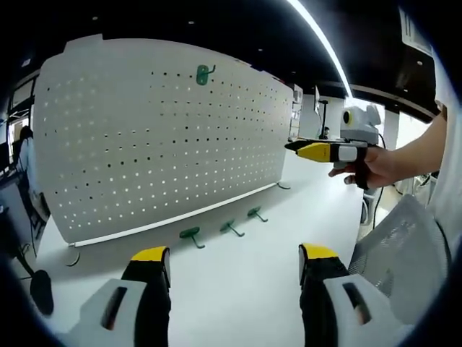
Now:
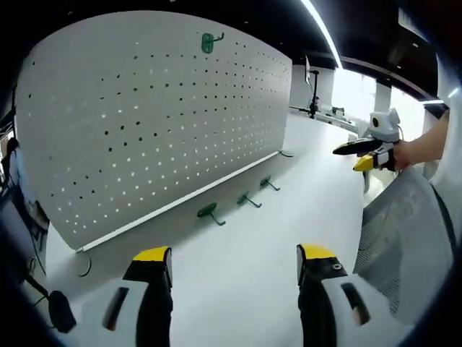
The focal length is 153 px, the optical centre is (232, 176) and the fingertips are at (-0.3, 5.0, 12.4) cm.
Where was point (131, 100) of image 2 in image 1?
[132, 123]
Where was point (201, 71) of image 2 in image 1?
[197, 102]
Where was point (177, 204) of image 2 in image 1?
[168, 223]
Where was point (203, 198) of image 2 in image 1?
[191, 221]
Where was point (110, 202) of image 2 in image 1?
[104, 210]
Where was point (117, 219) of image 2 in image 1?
[109, 226]
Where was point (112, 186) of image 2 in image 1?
[109, 196]
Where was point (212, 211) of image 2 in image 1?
[194, 235]
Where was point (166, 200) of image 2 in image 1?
[155, 217]
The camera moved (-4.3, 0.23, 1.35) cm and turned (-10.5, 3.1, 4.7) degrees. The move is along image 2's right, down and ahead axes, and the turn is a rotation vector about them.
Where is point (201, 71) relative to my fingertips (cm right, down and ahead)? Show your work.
Match in image 1: (197, 102)
Lens distortion: large, but it mostly cancels out here
Corrected for the turn = (197, 102) rotated by (10.5, -3.1, -4.7) degrees = (175, 66)
Parallax in x = 175 - 201 = -26 px
Pixels from centre = 175 - 232 = -57 px
Depth = (focal length * move right - pixels from centre * move ahead) / parallax = (153 * (-4.3) - (-57) * 1.35) / (-26) = (-657.9 - (-76.95)) / (-26) = -580.95 / (-26) = 22.3 cm
Right of the camera: about -5.6 cm
Down from the camera: about -18.9 cm
Offset = (right, down, depth) - fingertips = (-5.6, -18.9, 22.3) - (-0.3, 5.0, 12.4) = (-5.3, -23.9, 9.9) cm
Between the fingers? no
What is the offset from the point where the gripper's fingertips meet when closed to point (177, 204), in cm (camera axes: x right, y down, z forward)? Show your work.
Match in image 1: (168, 223)
Lens distortion: too large to triangulate
Depth by eye: about 30.4 cm
Right of the camera: about -11.7 cm
Down from the camera: about 5.9 cm
Offset = (right, down, depth) - fingertips = (-11.7, 5.9, 30.4) - (-0.3, 5.0, 12.4) = (-11.4, 0.9, 18.0) cm
Between the fingers? no
